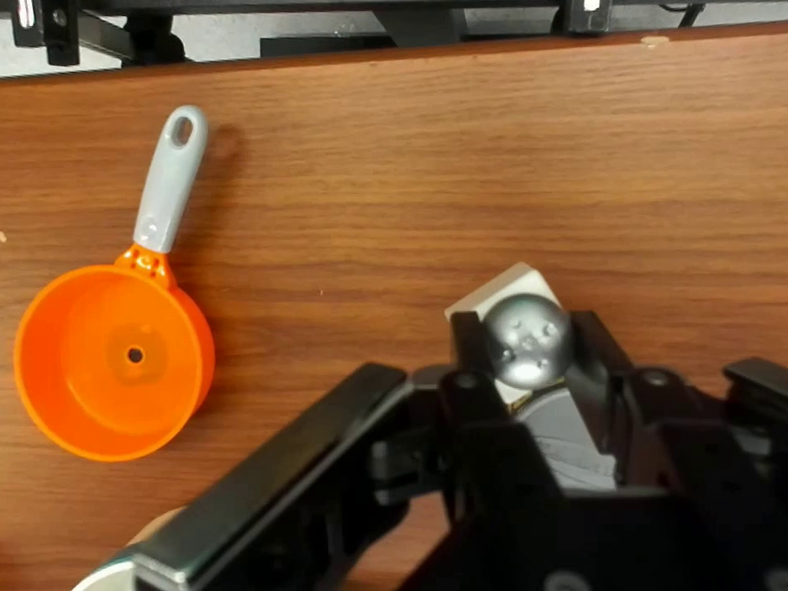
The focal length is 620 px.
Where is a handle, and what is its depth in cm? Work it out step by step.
Position in the image: (177, 153)
Endpoints: (147, 248), (194, 106)
Apparent size = √((194 − 147)² + (248 − 106)²) = 150 px
True size ≈ 6.5 cm
Depth = focal length × true size ÷ apparent size = 620 × 6.5 ÷ 150 = 26.9 cm
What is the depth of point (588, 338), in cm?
14.8
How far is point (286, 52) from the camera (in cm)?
97.3
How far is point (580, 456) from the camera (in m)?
0.224
